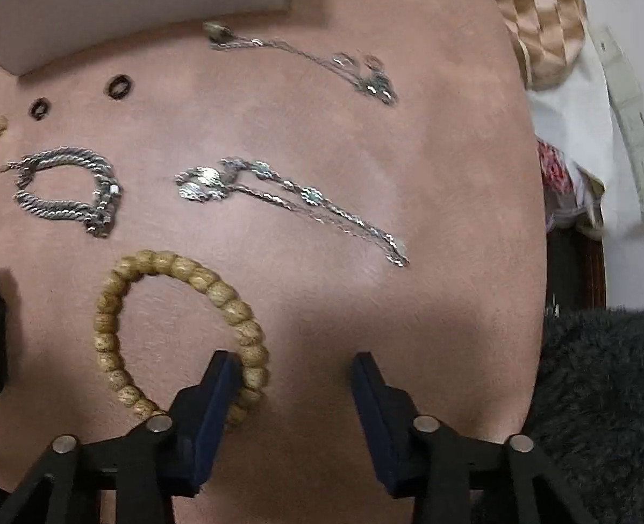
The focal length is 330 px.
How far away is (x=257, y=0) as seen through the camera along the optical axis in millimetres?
129

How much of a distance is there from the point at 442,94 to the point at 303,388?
0.15 metres

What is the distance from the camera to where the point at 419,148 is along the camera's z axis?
0.442 ft

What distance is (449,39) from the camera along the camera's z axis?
14.2 cm

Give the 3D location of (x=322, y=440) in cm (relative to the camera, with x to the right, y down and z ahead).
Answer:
(0.2, 7.3, 12.3)

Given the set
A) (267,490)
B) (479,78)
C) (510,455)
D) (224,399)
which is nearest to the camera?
(510,455)

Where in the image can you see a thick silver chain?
[65, 189]

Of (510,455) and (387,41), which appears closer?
(510,455)

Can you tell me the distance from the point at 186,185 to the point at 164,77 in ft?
0.20

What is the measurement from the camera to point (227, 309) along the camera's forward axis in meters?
0.12

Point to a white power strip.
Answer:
(632, 126)

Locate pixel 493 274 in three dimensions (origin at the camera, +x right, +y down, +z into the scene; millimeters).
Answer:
(77, 5, 135)

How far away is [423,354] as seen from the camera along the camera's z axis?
129 mm

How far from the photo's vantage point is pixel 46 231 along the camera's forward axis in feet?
0.39

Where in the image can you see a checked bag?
(541, 23)

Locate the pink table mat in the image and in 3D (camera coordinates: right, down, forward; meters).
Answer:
(428, 152), at (0.047, -0.048, 0.135)

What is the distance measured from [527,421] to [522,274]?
0.07m

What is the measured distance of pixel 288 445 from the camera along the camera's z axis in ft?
0.40

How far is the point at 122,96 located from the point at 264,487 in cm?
19.4

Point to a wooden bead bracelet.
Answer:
(181, 330)

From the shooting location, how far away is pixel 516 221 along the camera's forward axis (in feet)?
0.45

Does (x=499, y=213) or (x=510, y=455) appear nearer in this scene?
(x=510, y=455)
